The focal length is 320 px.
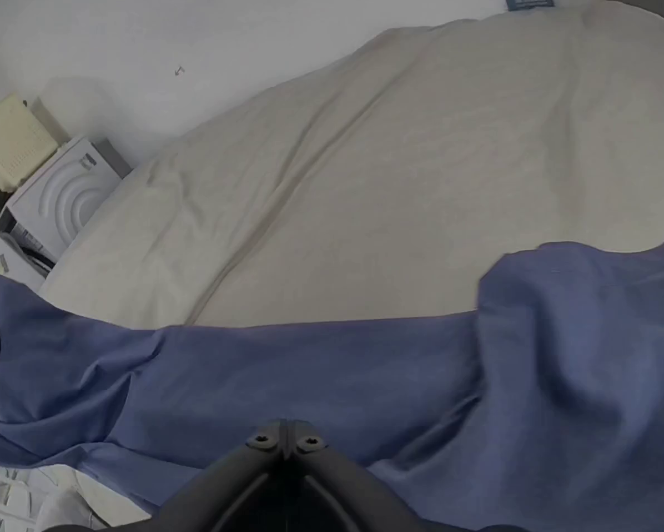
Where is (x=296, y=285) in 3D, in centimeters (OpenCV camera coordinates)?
(-3.0, 1.6, 26.3)

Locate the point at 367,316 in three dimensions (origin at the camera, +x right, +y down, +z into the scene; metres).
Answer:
(0.025, 0.035, 0.216)

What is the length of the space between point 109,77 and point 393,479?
1678mm

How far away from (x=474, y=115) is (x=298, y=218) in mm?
238

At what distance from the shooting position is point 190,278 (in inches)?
13.28

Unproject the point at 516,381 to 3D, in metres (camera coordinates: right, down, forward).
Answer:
(0.080, 0.047, 0.115)

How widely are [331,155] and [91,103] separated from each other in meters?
1.551

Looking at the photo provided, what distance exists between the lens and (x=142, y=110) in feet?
3.832

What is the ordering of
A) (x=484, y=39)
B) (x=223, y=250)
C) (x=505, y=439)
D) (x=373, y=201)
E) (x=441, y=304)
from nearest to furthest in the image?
1. (x=505, y=439)
2. (x=441, y=304)
3. (x=373, y=201)
4. (x=223, y=250)
5. (x=484, y=39)

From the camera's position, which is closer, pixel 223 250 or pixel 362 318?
pixel 362 318

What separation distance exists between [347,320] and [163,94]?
138.9 cm

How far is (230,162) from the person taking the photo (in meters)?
0.548

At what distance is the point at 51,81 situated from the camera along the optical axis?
39.74 inches

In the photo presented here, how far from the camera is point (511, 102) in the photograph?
30.9cm

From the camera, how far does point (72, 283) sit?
581mm

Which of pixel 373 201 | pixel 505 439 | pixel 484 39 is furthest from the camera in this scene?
pixel 484 39

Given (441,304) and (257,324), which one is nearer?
(441,304)

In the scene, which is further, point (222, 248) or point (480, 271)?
point (222, 248)

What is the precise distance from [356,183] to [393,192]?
50 mm

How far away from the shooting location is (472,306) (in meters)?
0.188

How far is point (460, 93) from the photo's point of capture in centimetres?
36.9

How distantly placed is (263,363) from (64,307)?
61.7cm

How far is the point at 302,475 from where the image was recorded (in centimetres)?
7.2
